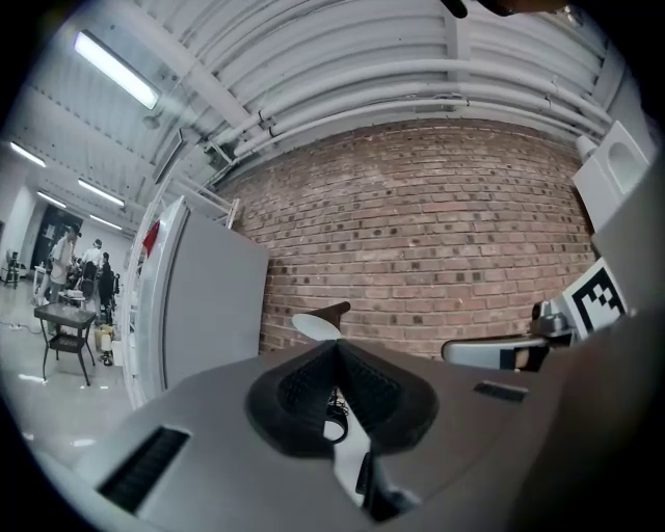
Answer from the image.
> What is the distance between the camera and pixel x=446, y=171?
27.2in
> Quick one: depth of pixel x=362, y=168?
35.0in
> How much more depth does pixel x=324, y=184 have than pixel x=235, y=250?
11.9in
> Now find how far pixel x=362, y=168 is from pixel x=281, y=298.
36.6in
> Range to pixel x=369, y=278?
27.9in
